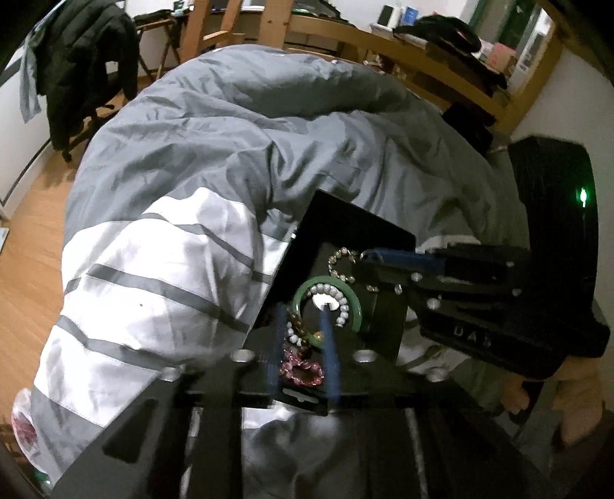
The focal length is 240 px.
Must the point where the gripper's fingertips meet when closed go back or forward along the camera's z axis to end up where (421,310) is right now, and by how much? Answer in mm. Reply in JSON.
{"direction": "back", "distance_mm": 25}

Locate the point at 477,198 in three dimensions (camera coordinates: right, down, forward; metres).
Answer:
(0.341, -0.114, 0.367)

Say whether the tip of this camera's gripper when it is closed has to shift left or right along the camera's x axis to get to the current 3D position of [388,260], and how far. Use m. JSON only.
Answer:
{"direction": "right", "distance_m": 0.061}

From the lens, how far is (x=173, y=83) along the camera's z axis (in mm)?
278

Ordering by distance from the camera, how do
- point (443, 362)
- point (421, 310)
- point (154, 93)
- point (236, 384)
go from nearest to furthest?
point (236, 384) < point (421, 310) < point (443, 362) < point (154, 93)

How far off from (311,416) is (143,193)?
10.09 inches

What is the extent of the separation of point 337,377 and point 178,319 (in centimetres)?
10.7

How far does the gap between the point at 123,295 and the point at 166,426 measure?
0.103m

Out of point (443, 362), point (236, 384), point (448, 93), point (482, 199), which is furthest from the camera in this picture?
point (448, 93)

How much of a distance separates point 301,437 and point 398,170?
0.355 meters

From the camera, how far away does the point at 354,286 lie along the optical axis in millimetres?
260

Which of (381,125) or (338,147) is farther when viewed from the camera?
(381,125)

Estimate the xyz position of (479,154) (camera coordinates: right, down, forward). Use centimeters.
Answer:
(45.7, -26.6, 45.3)

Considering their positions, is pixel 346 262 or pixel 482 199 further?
pixel 482 199

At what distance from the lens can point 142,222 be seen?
14.0cm

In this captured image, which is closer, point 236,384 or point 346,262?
point 236,384

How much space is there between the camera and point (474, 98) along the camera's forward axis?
64.2 centimetres

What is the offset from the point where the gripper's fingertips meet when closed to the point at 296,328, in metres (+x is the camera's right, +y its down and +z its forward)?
(-0.007, 0.031, 0.077)

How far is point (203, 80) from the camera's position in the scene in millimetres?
297

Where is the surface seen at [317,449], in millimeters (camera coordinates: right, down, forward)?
(11, 156, 144)

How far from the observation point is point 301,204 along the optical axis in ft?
0.861

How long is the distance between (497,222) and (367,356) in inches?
18.42

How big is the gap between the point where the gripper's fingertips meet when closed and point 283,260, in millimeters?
64

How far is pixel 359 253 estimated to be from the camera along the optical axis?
27.8 centimetres

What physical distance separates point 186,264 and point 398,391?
0.460 feet

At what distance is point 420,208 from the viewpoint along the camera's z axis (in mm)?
291

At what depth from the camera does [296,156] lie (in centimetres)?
25.8
